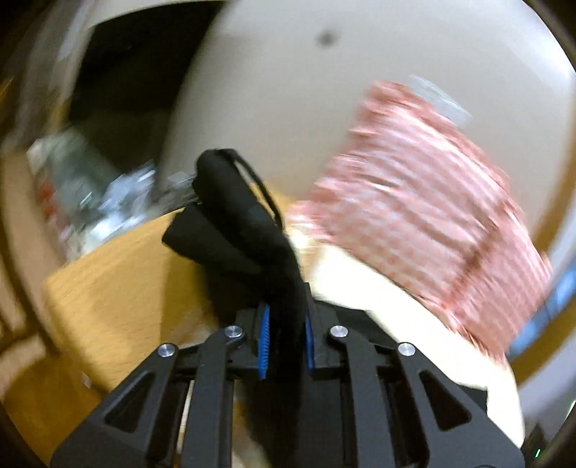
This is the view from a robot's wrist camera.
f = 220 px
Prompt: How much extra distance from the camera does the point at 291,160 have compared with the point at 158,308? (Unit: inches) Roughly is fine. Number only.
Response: 17

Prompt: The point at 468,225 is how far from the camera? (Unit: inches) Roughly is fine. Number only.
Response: 17

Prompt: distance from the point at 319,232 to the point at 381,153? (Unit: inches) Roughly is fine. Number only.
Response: 10

